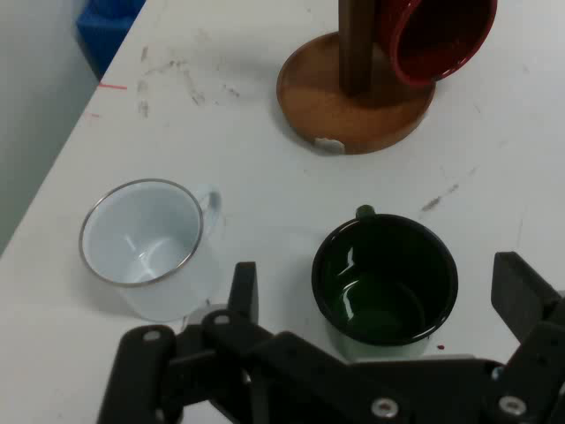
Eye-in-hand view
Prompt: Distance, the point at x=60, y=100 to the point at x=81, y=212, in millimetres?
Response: 315

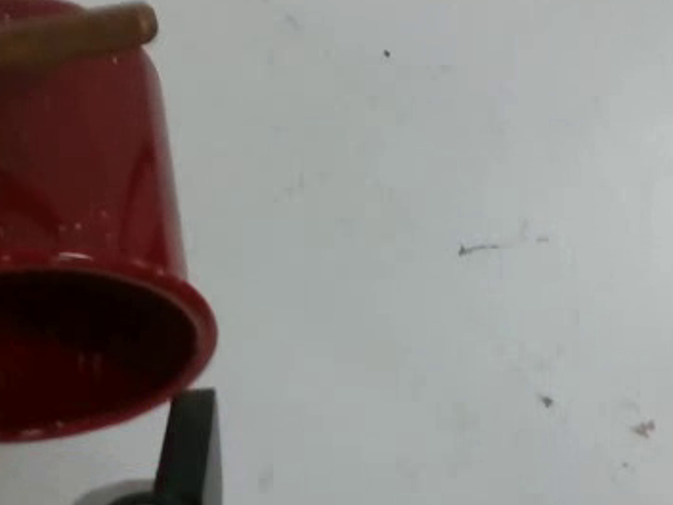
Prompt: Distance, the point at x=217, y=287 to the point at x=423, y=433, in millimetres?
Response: 95

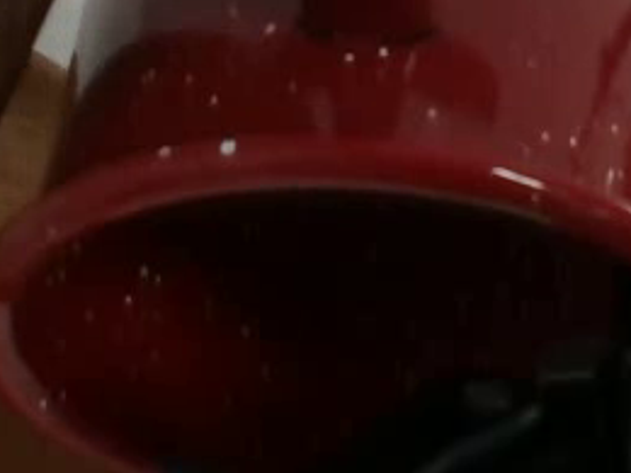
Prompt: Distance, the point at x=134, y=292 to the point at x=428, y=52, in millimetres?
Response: 78

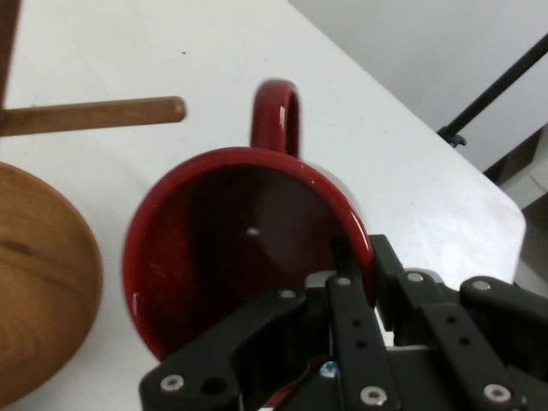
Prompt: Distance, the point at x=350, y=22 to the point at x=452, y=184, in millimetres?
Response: 540

